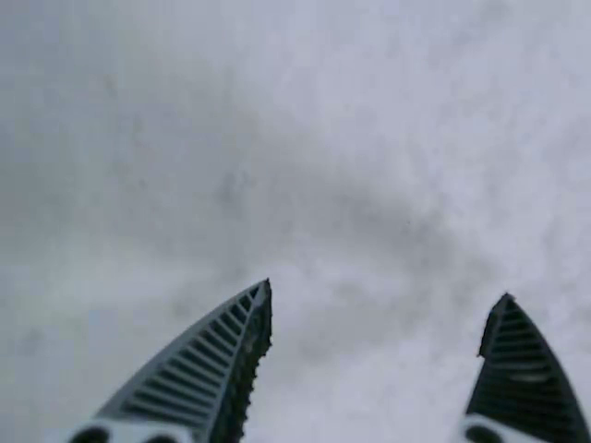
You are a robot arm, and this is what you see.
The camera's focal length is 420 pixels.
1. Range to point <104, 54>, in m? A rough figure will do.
I'd say 0.11 m.
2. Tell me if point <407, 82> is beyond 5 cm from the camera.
Yes
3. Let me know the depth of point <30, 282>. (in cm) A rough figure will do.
Depth: 13 cm.
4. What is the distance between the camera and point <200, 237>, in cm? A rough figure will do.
13 cm or so.
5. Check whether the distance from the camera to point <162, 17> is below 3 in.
No
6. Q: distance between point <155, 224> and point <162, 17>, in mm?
It comes to 58 mm.
